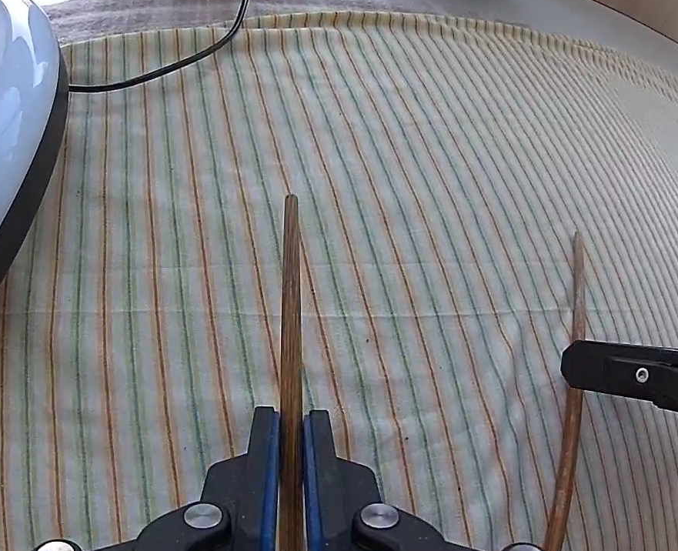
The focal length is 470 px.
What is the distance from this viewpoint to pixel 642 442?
0.582 feet

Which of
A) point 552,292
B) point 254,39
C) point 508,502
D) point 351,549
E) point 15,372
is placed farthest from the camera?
point 254,39

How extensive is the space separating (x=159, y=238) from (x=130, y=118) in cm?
6.7

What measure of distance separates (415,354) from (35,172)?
0.144 metres

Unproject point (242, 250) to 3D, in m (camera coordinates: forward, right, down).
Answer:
(0.170, -0.035, -0.009)

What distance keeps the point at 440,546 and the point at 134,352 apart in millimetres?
113

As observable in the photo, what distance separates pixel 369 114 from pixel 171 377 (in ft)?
0.509

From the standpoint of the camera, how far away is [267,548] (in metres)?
0.071

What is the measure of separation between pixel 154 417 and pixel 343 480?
7.4 centimetres

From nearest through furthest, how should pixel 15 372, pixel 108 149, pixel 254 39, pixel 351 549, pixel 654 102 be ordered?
pixel 351 549 → pixel 15 372 → pixel 108 149 → pixel 254 39 → pixel 654 102

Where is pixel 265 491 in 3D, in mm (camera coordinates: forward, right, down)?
(84, -13, 41)

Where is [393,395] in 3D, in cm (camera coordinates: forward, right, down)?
(15.9, 1.9, 4.1)

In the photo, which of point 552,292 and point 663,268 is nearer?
point 552,292

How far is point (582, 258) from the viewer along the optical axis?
218 millimetres

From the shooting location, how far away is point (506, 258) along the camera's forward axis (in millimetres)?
203

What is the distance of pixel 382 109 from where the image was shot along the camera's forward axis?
0.229m

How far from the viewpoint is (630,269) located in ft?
0.747

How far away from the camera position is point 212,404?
142 mm

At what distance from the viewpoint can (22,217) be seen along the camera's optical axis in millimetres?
122

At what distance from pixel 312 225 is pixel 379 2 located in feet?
0.682

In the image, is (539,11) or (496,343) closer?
(496,343)

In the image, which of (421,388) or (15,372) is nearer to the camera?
(15,372)

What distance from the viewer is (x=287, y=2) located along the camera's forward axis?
0.873 ft
